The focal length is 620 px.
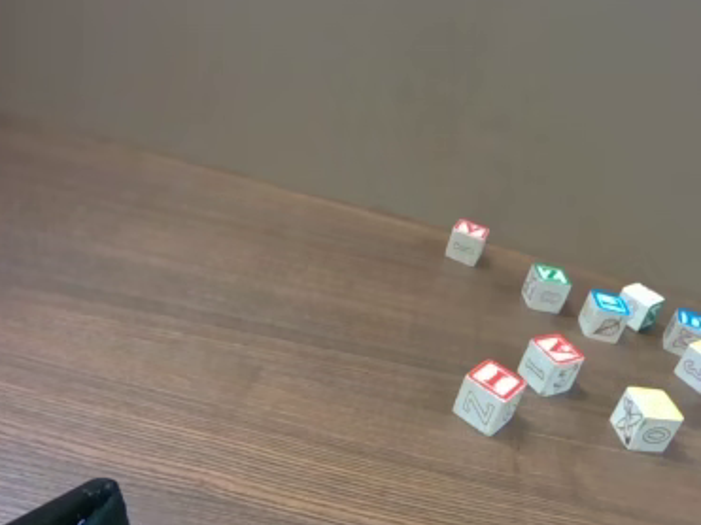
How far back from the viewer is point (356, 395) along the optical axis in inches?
14.70

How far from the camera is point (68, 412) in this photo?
32.3 cm

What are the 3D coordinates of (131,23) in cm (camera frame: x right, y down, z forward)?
(-19.2, -21.2, 58.6)

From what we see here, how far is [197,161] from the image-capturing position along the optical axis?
25.08 inches

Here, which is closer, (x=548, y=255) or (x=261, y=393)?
(x=261, y=393)

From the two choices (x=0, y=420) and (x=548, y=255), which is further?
(x=548, y=255)

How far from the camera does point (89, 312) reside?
398mm

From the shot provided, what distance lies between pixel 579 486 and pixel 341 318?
0.198 metres

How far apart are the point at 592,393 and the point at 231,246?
0.983 feet

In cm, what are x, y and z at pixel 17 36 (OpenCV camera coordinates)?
(-29.9, -20.5, 61.1)

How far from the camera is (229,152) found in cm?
62.6

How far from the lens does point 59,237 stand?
1.535ft

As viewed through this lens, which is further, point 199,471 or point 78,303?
point 78,303

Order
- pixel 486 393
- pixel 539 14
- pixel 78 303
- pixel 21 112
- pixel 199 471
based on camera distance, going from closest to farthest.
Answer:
pixel 199 471 < pixel 486 393 < pixel 78 303 < pixel 539 14 < pixel 21 112

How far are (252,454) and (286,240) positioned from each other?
245mm

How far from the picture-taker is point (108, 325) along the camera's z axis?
38.9 cm

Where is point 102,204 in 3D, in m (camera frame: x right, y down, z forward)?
(-0.196, -0.045, 0.525)

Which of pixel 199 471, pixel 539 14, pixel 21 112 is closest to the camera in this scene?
pixel 199 471

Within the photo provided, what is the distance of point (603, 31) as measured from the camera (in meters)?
0.515

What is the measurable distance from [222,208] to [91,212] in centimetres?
10.4

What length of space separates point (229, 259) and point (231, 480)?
21.7 centimetres

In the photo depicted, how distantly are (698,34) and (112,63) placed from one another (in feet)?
1.725

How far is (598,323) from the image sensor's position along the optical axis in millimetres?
484
